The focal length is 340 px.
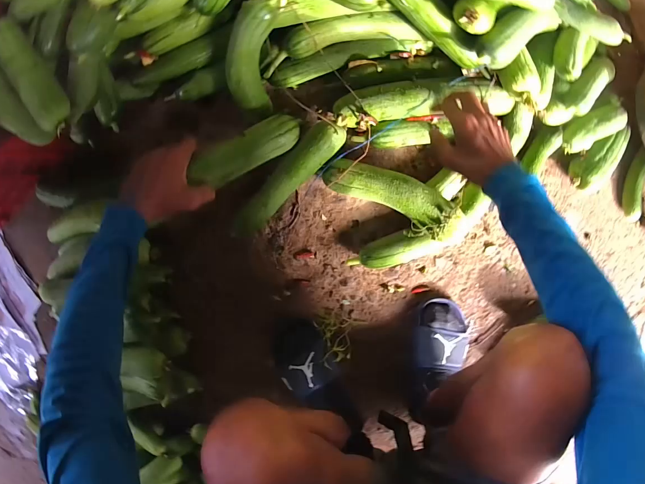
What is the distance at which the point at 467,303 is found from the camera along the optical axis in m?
0.64

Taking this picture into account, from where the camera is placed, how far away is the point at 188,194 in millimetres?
408

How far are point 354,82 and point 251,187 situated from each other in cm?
23.3

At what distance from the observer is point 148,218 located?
15.52 inches

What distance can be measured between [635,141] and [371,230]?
2.259ft

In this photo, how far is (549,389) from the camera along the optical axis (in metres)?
0.23

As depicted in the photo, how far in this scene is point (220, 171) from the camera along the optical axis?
1.511ft

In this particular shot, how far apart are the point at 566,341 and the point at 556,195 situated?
487 mm

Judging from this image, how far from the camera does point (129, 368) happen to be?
0.47 metres

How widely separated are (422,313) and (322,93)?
0.44 meters

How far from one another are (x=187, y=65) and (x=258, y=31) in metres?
0.14

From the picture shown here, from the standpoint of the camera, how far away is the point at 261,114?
0.52 metres

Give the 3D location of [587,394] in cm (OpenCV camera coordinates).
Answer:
(23.8, 13.2, 21.5)

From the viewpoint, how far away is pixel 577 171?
0.53m

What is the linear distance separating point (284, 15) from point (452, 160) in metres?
0.31

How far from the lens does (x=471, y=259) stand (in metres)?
0.62

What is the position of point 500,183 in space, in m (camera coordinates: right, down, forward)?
(0.198, -0.070, 0.345)

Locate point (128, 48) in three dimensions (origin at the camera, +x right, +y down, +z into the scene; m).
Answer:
(-0.312, -0.314, 0.418)
